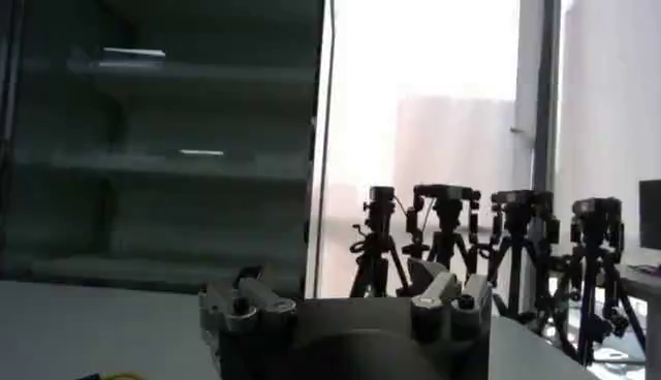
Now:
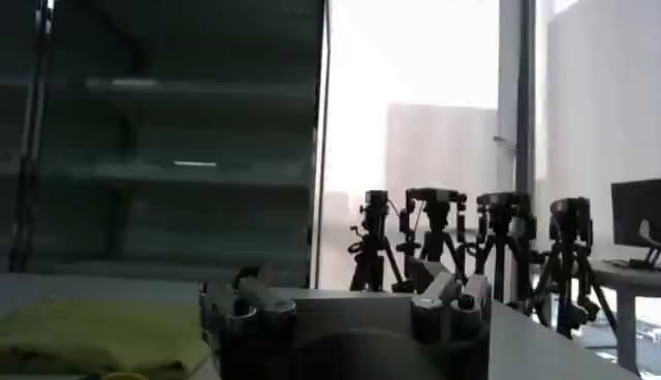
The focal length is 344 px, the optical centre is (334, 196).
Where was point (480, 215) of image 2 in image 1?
[495, 214]
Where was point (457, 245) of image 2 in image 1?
[468, 246]
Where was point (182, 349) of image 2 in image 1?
out of view
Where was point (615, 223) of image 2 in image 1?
[641, 224]
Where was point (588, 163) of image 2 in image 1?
[614, 160]
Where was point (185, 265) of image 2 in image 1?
[174, 263]
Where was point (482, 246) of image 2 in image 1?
[496, 248]
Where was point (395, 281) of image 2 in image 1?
[399, 285]
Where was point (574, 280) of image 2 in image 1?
[600, 290]
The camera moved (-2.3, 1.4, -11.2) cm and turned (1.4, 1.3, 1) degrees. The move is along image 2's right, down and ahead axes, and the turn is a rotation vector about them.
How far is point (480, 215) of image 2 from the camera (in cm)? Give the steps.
Same point in image 1: (495, 214)
Lens distortion: small
With the camera's turn undone = (495, 214) rotated by (-1.4, -1.3, -1) degrees = (486, 219)
Disparity in x = 486 - 480 = 6 px, too small to triangulate
Depth by eye ~ 156.0 cm
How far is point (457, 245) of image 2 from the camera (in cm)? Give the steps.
Same point in image 1: (468, 246)
Lens distortion: small
With the camera's turn undone = (468, 246) rotated by (-1.4, -1.3, -1) degrees = (460, 252)
Disparity in y = 252 - 245 = 7 px, too small to triangulate
Depth by eye ~ 143.6 cm
